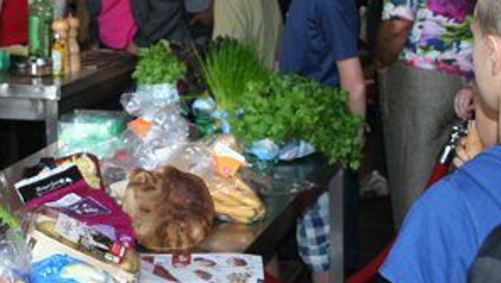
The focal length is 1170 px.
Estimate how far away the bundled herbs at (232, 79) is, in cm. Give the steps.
Edge pixels: (209, 94), (254, 51)
Actual span ≈ 18.4 cm
Apparent span = sqrt((254 - 209)^2 + (94 - 51)^2) = 62 px
Distance = focal length * actual span / apparent span = 1170 * 18.4 / 62 = 347.2 cm
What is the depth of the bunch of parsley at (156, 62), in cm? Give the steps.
Edge pixels: (134, 68), (186, 68)
Actual span ≈ 16.4 cm
Apparent span = 186 - 134 = 52 px
Distance = focal length * actual span / apparent span = 1170 * 16.4 / 52 = 369.0 cm
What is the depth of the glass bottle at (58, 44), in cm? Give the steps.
Edge pixels: (59, 19), (59, 76)
Actual span ≈ 22.3 cm
Apparent span = 76 - 19 = 57 px
Distance = focal length * actual span / apparent span = 1170 * 22.3 / 57 = 457.7 cm
